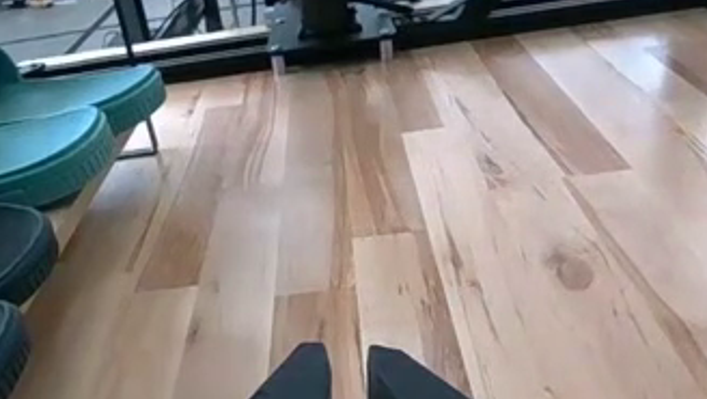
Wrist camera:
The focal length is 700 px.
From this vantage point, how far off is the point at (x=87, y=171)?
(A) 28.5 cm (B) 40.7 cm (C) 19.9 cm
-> B
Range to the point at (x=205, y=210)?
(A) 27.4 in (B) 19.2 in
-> B
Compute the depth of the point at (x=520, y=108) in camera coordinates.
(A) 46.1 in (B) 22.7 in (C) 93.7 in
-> B
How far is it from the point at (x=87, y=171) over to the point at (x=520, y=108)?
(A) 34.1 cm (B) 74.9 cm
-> A
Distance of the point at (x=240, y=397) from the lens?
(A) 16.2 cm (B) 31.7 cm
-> B
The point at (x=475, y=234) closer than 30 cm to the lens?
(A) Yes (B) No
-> B
